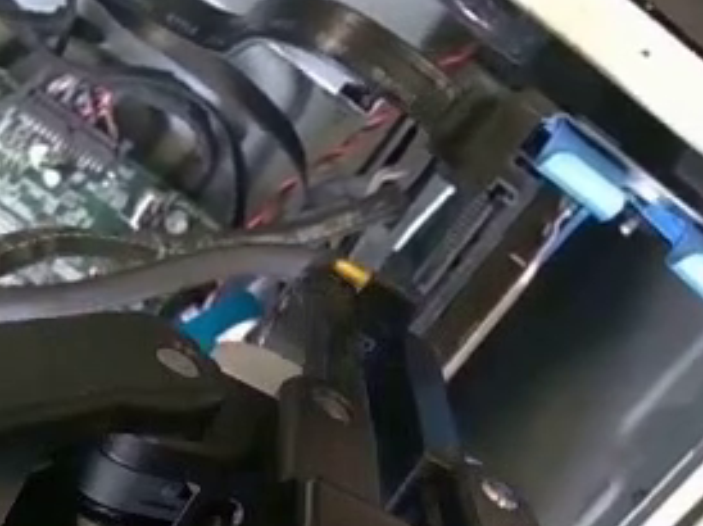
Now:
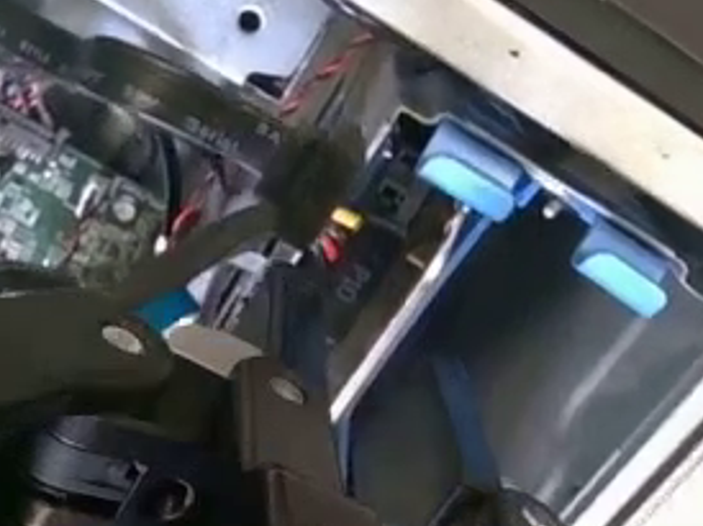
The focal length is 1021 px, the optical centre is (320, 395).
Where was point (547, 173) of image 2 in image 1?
[652, 177]
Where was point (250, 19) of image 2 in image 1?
hidden
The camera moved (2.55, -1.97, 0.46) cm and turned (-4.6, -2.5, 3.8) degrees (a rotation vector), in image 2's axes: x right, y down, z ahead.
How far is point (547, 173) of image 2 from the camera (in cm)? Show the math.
In image 1: (652, 177)
Lens distortion: small
Corrected for the turn = (652, 177) rotated by (4.6, 2.5, -3.8) degrees = (691, 62)
Parallax in x = 691 - 547 = 144 px
Pixels from centre = 691 - 320 = 371 px
Depth = (focal length * move right - pixels from centre * move ahead) / parallax = (1021 * 2.55 - 371 * 0.46) / 144 = (2603.55 - 170.66) / 144 = 2432.89 / 144 = 16.9 cm
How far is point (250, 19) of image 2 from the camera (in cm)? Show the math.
In image 1: hidden, so can't triangulate
Depth by eye ≈ 21.5 cm
